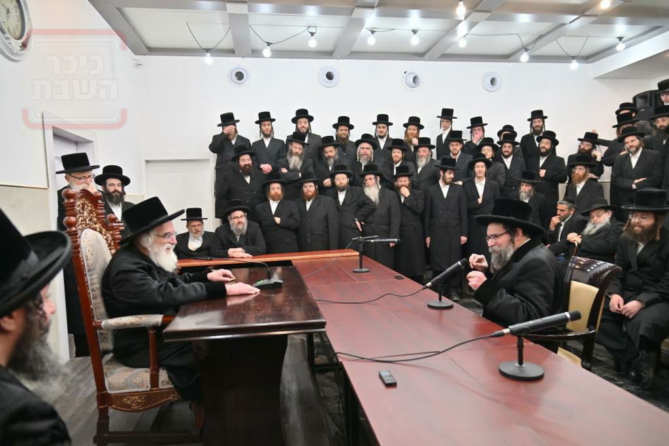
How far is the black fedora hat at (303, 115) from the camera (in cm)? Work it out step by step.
Opposite edges: (291, 119), (313, 117)
Actual size ≈ 35.1 cm
Apparent size = sqrt((313 - 291)^2 + (119 - 117)^2) = 22 px
Focal length ≈ 450 px
Distance = focal length * actual size / apparent size = 450 * 35.1 / 22 = 718.0 cm
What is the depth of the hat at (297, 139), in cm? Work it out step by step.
Opposite edges: (285, 141), (308, 143)
Actual size ≈ 32.0 cm
Apparent size = sqrt((308 - 285)^2 + (143 - 141)^2) = 23 px
Distance = focal length * actual size / apparent size = 450 * 32.0 / 23 = 626.1 cm
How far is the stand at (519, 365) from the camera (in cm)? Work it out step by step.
Opposite edges: (498, 369), (543, 369)
Actual size ≈ 14.4 cm
Apparent size = 543 - 498 = 45 px
Distance = focal length * actual size / apparent size = 450 * 14.4 / 45 = 144.0 cm
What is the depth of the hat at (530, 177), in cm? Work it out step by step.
Opposite edges: (518, 178), (539, 181)
Actual size ≈ 29.0 cm
Apparent size = sqrt((539 - 518)^2 + (181 - 178)^2) = 21 px
Distance = focal length * actual size / apparent size = 450 * 29.0 / 21 = 621.4 cm
